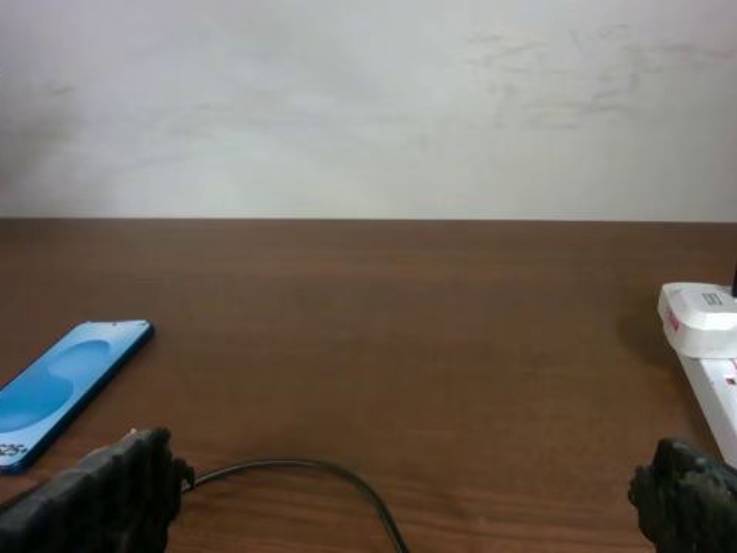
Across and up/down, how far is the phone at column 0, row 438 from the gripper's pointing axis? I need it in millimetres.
left: 277, down: 164
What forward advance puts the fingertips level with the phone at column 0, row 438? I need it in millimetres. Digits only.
180
